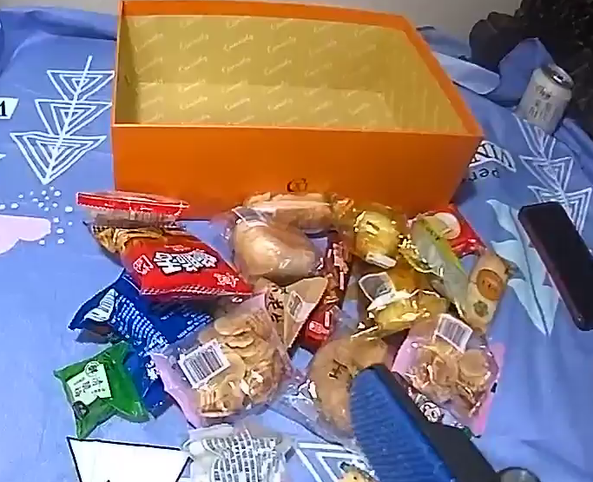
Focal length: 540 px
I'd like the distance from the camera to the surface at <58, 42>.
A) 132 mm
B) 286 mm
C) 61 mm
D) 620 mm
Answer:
D
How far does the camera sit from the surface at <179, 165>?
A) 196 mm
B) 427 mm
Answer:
B
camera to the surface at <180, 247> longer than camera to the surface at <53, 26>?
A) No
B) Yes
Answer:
A
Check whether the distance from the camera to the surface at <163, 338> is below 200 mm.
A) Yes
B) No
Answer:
B
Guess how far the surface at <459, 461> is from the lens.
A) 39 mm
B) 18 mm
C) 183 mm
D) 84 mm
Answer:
D
